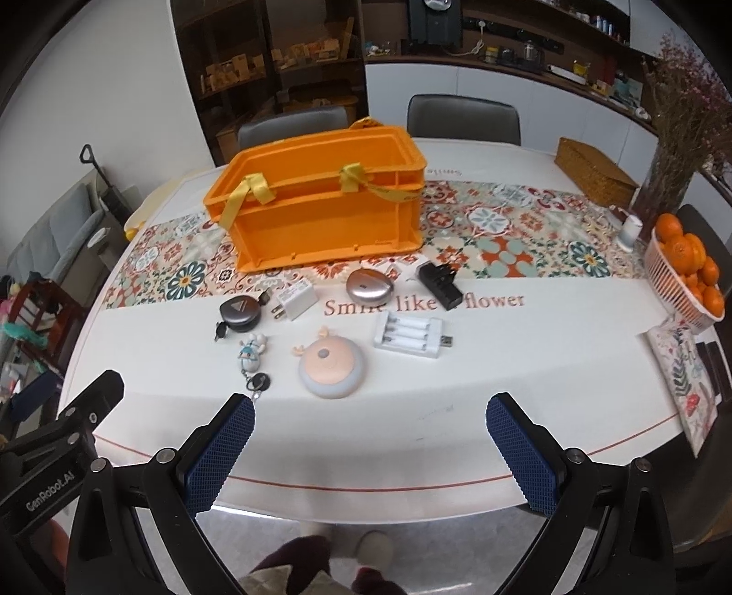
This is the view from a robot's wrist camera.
Input: is the camera less than 200mm away from the white battery charger located at (410, 334)
Write 1 for yes and 0 for no.
Output: 0
Input: How far into the scene is the table located at (503, 384), counting from the camera?
Output: about 290mm
Input: From where this photo was taken, how far away is the toy keychain located at (250, 359)?
Output: about 306mm
Input: From this vantage point, how far off is the point at (176, 387)?
Output: about 310mm
Input: Report the depth value at the wicker box located at (593, 171).
Output: about 472mm
